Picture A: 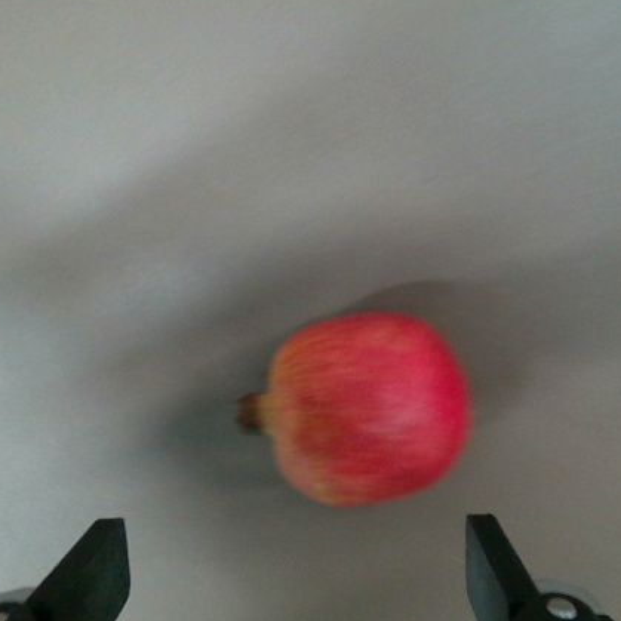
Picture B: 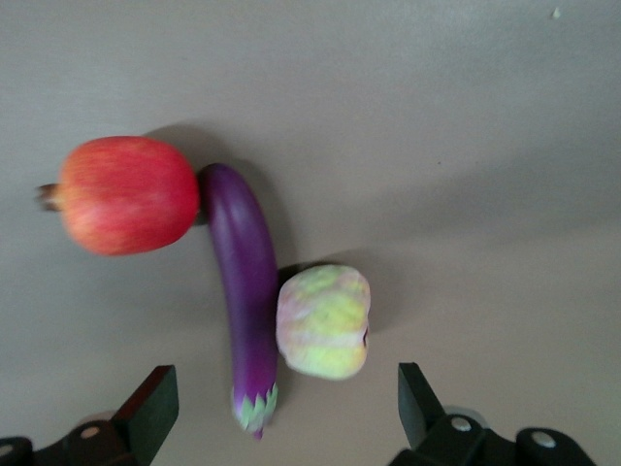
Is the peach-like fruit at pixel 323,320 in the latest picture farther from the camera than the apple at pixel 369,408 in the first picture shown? yes
